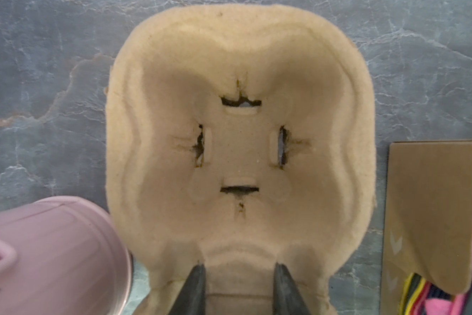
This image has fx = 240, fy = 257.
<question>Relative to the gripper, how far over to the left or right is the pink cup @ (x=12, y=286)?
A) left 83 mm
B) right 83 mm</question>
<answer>A</answer>
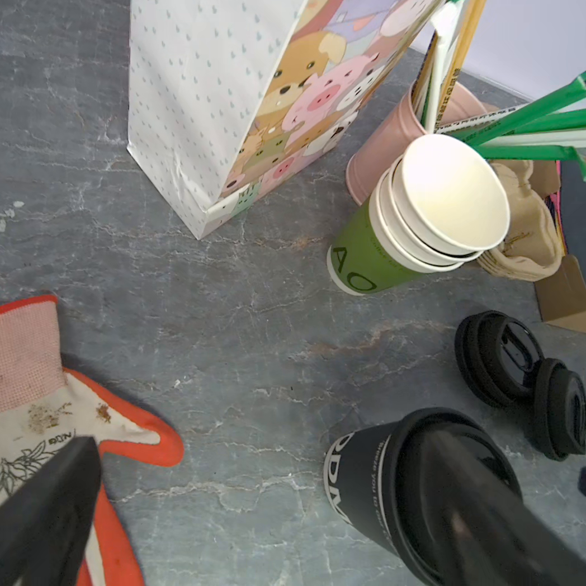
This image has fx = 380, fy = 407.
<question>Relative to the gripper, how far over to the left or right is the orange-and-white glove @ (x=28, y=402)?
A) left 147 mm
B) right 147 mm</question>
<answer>A</answer>
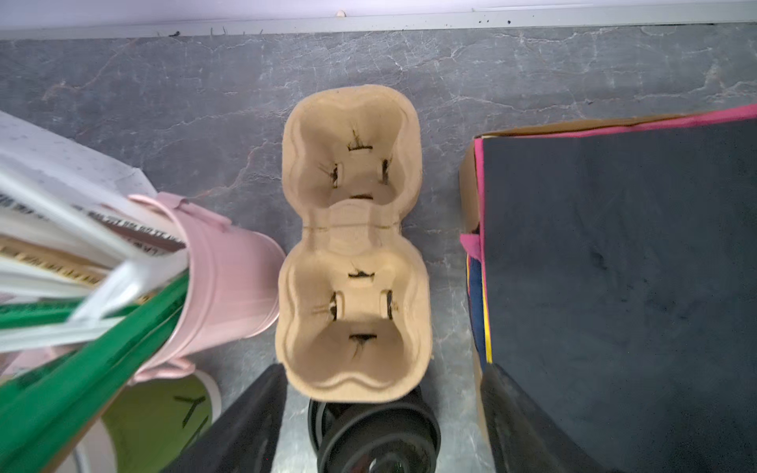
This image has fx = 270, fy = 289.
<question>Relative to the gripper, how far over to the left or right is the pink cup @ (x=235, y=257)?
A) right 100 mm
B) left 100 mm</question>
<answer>B</answer>
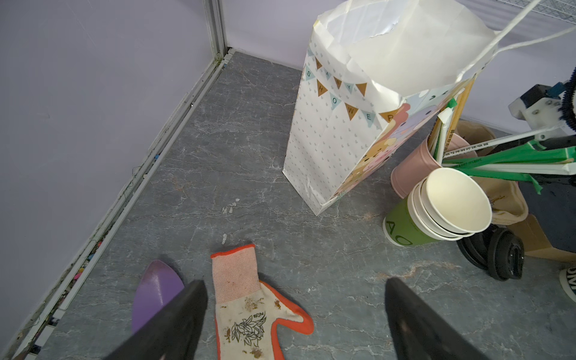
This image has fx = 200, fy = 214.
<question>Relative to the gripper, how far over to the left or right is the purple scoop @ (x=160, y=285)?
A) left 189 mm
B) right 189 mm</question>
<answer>A</answer>
